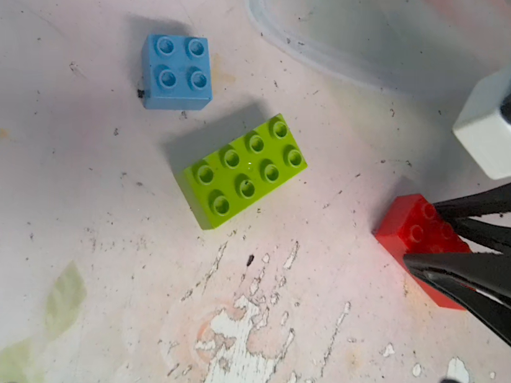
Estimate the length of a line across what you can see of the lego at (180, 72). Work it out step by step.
Actual size ≈ 3.4 cm
Edge pixels: (143, 72), (210, 72)
Size in pixels = 210 − 143 = 67 px
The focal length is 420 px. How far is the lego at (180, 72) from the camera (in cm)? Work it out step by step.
Distance from the camera = focal length × actual size / size in pixels = 420 × 3.4 / 67 = 21.3 cm
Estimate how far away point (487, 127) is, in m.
0.15
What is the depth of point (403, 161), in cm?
27.6
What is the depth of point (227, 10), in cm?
25.0
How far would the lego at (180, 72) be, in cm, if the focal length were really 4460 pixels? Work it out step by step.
Distance from the camera = focal length × actual size / size in pixels = 4460 × 3.4 / 67 = 226.3 cm
